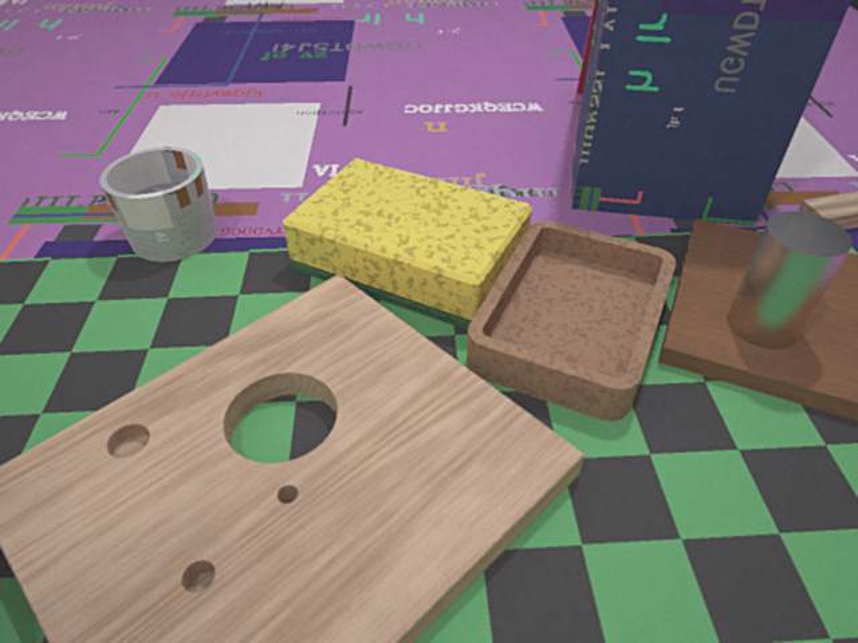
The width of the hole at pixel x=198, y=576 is 1.0 cm.
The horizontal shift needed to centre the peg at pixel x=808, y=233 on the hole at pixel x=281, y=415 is 21.3 cm.
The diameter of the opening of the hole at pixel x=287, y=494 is 0.7 cm.
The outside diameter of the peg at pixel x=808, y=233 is 3.1 cm.
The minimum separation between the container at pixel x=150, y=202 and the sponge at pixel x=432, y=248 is 5.0 cm.
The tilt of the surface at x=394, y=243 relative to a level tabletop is 0 degrees.
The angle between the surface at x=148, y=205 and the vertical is 2 degrees.
